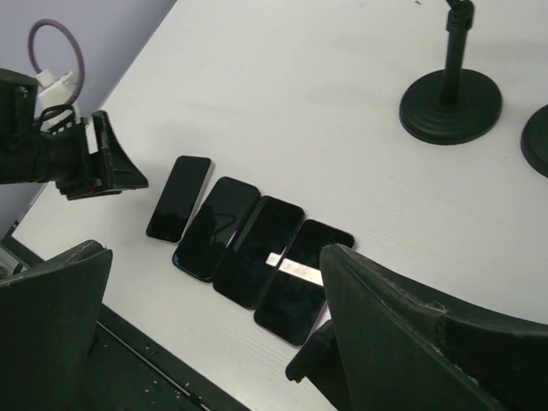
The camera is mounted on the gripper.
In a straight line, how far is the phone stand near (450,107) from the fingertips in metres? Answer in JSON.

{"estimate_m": 0.444}

